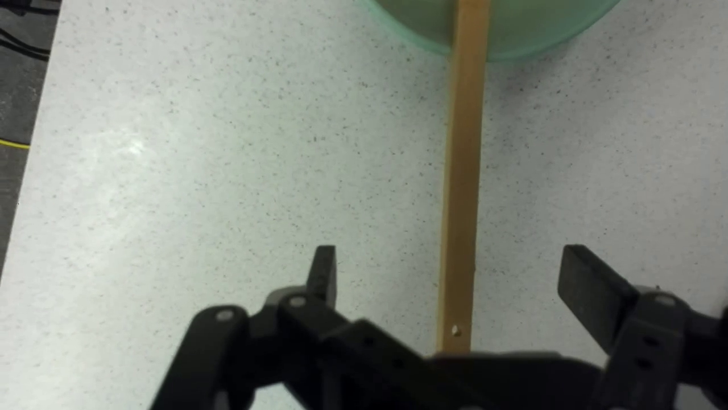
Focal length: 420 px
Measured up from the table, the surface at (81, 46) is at 0 mm.
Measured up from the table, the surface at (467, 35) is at 94 mm.
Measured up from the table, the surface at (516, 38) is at 78 mm.
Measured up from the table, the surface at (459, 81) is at 106 mm.
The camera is 295 mm above the table.
